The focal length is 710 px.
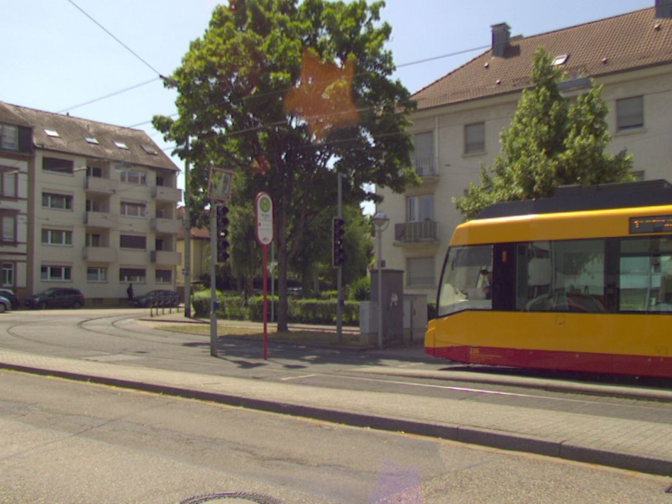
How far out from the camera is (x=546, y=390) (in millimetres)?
11130

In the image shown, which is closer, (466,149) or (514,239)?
(514,239)

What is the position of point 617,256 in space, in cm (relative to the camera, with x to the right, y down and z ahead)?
(462, 8, 1212)

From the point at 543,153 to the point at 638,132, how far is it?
544 inches

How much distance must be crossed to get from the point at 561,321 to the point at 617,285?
111cm

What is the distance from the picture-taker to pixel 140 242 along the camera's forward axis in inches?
2363

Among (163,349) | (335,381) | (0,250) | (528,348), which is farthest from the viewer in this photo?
(0,250)

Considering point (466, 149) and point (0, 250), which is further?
point (0, 250)

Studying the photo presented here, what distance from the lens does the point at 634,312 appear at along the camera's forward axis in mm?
12003

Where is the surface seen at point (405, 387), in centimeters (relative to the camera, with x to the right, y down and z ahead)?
(108, 208, 1124)

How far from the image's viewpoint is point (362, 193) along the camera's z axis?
2438 centimetres

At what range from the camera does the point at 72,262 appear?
180ft

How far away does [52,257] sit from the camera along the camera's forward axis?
53615 mm

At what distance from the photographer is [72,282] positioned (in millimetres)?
54764

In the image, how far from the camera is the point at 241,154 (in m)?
26.7

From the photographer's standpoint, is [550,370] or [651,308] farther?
[550,370]

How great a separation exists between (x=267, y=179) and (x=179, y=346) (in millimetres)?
6329

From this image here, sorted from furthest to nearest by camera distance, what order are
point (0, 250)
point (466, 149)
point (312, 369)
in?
point (0, 250)
point (466, 149)
point (312, 369)

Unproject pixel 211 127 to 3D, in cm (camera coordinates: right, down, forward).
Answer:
(-402, -385, 2237)

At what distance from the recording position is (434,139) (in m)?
33.6

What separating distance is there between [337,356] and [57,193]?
43.4 metres

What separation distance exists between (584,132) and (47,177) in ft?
150

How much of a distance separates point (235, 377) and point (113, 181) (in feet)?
162
